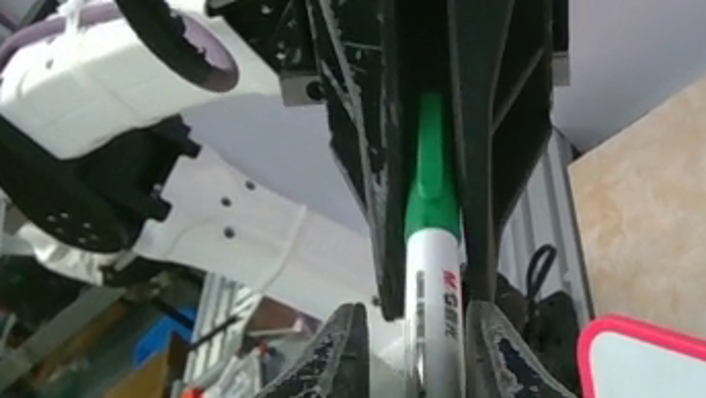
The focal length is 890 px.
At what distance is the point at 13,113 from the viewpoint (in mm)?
476

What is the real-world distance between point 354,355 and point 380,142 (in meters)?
0.079

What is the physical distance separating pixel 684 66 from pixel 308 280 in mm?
452

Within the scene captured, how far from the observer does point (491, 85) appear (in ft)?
0.596

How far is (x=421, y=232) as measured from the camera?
0.168 m

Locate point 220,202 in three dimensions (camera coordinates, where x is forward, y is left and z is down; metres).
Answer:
(0.548, 0.078, 0.002)

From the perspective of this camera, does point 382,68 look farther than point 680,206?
No

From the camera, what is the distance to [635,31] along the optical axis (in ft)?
2.585

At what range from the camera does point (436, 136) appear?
0.184 metres

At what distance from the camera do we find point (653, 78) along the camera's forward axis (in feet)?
2.689

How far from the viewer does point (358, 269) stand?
0.574 meters

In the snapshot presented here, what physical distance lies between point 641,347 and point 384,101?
0.194 meters

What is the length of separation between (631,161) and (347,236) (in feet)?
1.008

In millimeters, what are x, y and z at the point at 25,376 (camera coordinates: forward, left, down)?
(3685, 1292, 708)

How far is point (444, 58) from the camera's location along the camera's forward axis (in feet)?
0.646

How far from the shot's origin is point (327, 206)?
37.56 inches

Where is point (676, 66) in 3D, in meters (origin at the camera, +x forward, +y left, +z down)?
(0.808, -0.305, -0.125)

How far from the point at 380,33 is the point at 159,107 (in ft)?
0.920

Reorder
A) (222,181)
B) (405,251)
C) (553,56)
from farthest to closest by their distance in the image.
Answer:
(222,181), (553,56), (405,251)

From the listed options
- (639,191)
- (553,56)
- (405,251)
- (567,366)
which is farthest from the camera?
(639,191)

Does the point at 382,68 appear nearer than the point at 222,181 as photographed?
Yes

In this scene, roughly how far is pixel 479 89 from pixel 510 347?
3.19 inches
